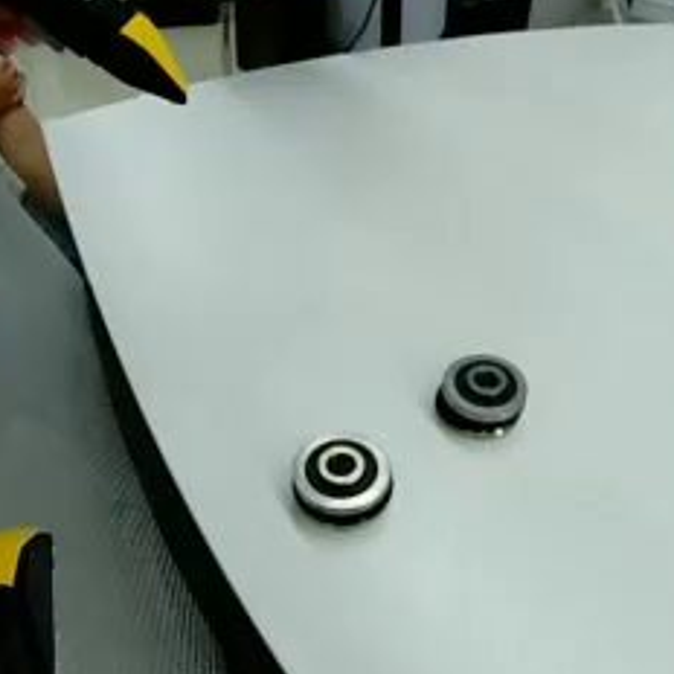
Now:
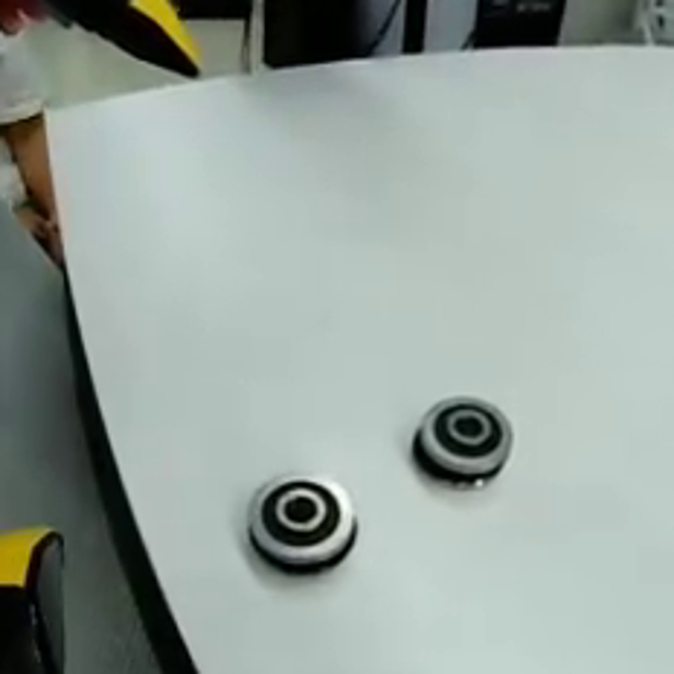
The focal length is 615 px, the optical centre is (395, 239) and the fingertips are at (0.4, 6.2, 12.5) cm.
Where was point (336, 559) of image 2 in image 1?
[376, 509]
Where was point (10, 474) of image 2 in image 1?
[42, 463]
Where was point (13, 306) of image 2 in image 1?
[35, 308]
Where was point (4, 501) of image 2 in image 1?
[37, 486]
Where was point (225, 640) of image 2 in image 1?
[278, 592]
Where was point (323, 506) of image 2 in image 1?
[362, 461]
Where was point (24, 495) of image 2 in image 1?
[56, 480]
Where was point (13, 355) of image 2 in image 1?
[39, 353]
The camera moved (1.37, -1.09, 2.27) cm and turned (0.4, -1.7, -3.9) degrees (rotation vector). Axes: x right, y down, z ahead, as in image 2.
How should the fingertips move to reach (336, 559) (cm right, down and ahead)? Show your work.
In image 1: (376, 509)
Lens distortion: too large to triangulate
Depth: about 21.2 cm
Right of the camera: about -2.3 cm
Down from the camera: about 12.2 cm
Offset = (right, down, depth) - fingertips = (-2.3, 12.2, 21.2) - (0.4, 6.2, 12.5) = (-2.7, 6.0, 8.7) cm
Between the fingers? no
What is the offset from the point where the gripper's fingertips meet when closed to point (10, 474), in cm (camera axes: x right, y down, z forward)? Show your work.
In image 1: (42, 463)
Lens distortion: too large to triangulate
Depth: about 20.6 cm
Right of the camera: about -16.0 cm
Down from the camera: about 9.8 cm
Offset = (right, down, depth) - fingertips = (-16.0, 9.8, 20.6) - (0.4, 6.2, 12.5) = (-16.4, 3.6, 8.1) cm
Between the fingers? no
